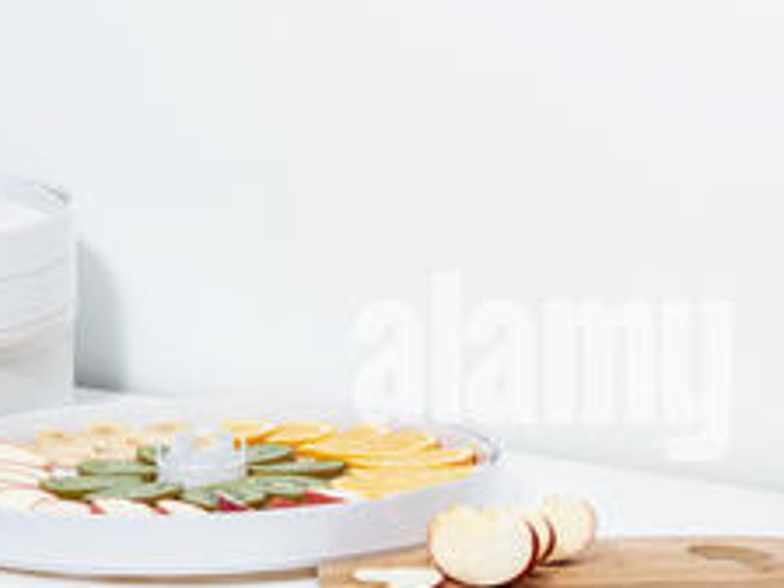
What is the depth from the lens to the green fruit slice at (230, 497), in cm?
232.9
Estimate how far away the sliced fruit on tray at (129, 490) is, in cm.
234.0
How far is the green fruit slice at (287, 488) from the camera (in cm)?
233.9
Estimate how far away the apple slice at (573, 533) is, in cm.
225.6
